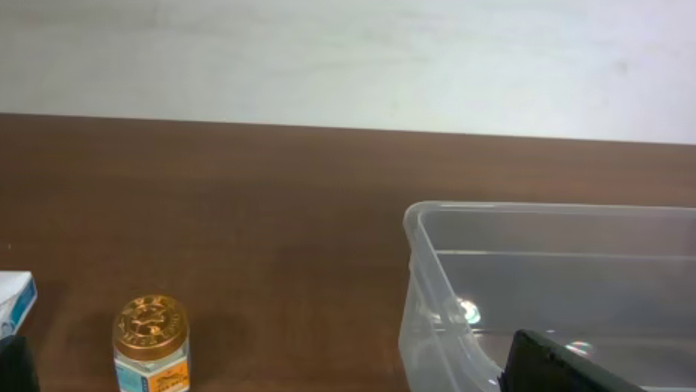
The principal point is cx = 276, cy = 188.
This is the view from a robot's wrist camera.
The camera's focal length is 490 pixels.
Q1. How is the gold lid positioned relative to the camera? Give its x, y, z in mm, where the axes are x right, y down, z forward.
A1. [-68, 71, 262]

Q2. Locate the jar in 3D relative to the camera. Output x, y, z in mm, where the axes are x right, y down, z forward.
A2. [-66, 93, 253]

